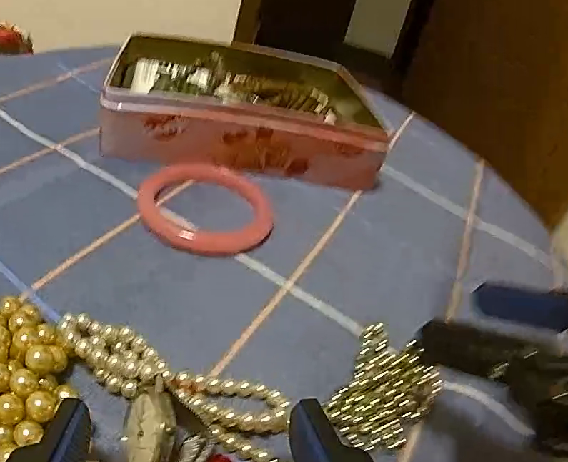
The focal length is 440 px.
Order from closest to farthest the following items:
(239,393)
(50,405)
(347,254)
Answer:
(50,405)
(239,393)
(347,254)

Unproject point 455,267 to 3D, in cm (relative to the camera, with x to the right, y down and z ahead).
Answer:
(11.7, 2.1, 28.1)

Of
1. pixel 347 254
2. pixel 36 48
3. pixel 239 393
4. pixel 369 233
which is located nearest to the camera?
pixel 239 393

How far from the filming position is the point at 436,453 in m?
0.167

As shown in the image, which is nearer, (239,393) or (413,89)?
(239,393)

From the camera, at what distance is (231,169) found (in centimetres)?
28.9

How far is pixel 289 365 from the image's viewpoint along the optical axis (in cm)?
18.3

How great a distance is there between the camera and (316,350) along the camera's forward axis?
0.193 metres

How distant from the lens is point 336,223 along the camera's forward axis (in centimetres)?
27.7

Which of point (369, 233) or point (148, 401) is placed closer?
point (148, 401)

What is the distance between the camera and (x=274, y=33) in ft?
9.415

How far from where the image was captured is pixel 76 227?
0.208m

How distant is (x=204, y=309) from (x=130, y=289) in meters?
0.035

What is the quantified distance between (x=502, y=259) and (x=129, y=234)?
26.5cm

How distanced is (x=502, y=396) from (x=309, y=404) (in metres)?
0.149

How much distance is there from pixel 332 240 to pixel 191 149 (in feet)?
0.343

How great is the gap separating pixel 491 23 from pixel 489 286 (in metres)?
1.482

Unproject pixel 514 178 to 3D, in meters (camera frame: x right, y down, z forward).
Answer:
(0.725, -0.183, 1.237)

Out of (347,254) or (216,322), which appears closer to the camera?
(216,322)

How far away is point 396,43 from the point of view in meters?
3.153

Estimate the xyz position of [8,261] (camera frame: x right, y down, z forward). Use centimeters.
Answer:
(-12.7, 1.1, 17.6)

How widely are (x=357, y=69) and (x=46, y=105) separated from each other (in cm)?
309.3

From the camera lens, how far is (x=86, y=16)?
121.3 cm
